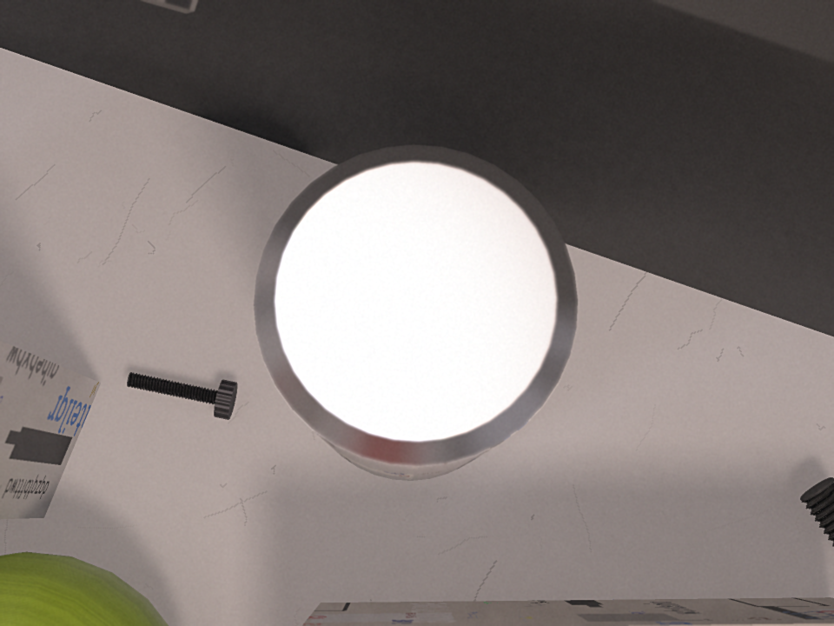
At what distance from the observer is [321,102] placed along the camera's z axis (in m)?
0.313

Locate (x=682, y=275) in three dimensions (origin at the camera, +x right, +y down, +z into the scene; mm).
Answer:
(66, -9, 355)

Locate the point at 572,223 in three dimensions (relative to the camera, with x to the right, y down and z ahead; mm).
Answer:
(37, -22, 342)

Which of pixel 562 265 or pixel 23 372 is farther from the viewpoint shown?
pixel 23 372

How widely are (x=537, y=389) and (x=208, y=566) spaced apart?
153 mm

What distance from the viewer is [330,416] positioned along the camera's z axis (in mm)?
227

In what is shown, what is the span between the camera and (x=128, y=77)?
355mm

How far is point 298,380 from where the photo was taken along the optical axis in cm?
22.7

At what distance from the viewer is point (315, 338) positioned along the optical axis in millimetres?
227

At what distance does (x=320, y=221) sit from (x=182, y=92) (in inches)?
5.24

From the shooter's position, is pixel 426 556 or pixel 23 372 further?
pixel 426 556

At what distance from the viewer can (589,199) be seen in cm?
31.5

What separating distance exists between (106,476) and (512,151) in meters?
0.137

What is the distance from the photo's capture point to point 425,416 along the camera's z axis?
0.226 meters

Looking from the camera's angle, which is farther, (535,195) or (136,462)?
(136,462)

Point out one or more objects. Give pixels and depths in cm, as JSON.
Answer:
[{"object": "bolt", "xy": [190, 392], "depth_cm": 35.4}]

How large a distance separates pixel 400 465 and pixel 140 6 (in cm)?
11.8

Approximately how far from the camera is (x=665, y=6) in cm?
19.9
